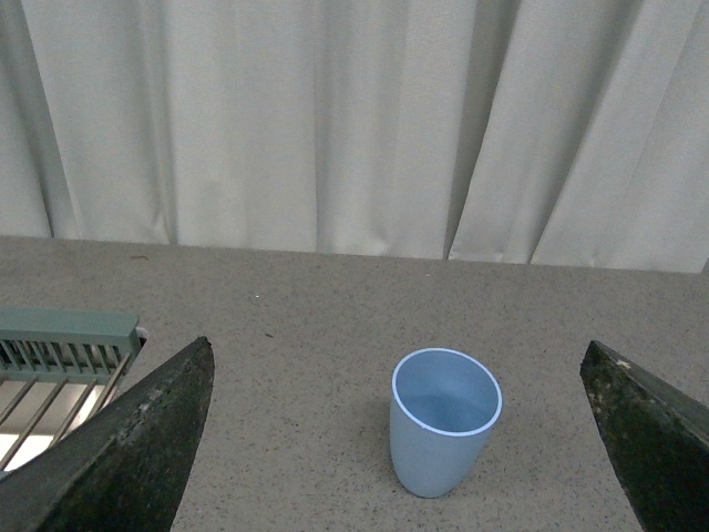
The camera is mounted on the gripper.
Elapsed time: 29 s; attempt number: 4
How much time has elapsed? The elapsed time is 29 s.
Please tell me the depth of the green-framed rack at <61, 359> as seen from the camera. 48.3 cm
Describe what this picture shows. A light blue cup stands on a speckled grey-brown surface between two dark gripper fingers, with part of a green slatted rack at the left and a pale curtain behind.
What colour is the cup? The cup is light blue.
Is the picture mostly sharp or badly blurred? Mostly sharp
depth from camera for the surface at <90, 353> 48.3 cm
